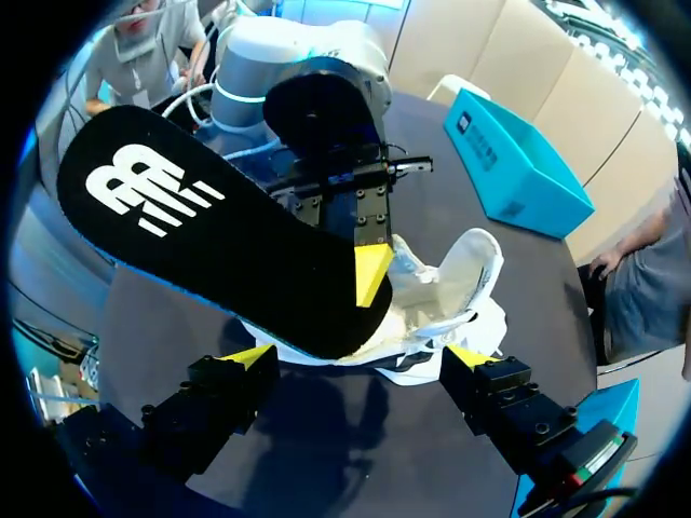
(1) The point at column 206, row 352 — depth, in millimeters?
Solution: Looks like 197 millimeters.
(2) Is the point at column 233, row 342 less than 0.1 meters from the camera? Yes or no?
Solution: no
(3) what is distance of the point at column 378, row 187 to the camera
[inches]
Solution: It's about 5.6 inches away.
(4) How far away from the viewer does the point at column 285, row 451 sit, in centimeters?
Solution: Maybe 16.8 centimeters.
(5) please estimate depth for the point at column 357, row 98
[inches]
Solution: Roughly 4.3 inches from the viewpoint.
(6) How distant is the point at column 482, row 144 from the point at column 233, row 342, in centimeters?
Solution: That's roughly 54.7 centimeters.
